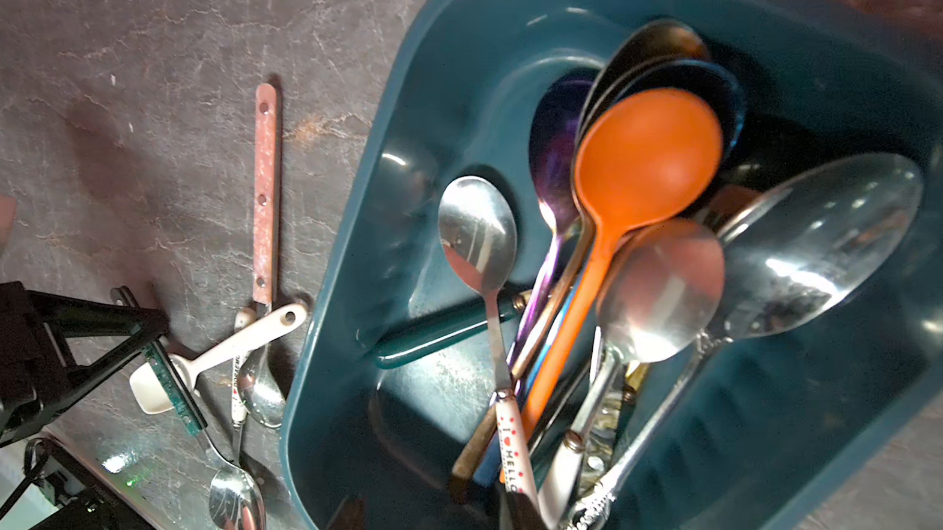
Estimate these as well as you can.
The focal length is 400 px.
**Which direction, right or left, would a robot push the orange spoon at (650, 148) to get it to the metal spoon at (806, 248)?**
Right

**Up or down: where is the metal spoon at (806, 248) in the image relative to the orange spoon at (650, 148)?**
Down

